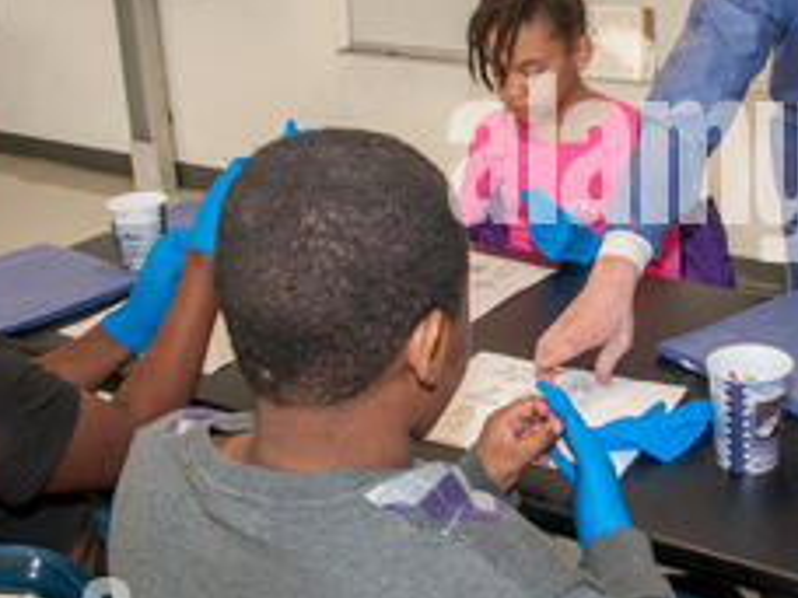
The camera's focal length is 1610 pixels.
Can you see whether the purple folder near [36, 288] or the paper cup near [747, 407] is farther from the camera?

the purple folder

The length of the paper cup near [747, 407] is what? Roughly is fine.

12 centimetres

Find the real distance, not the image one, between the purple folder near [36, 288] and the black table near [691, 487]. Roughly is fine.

98 centimetres

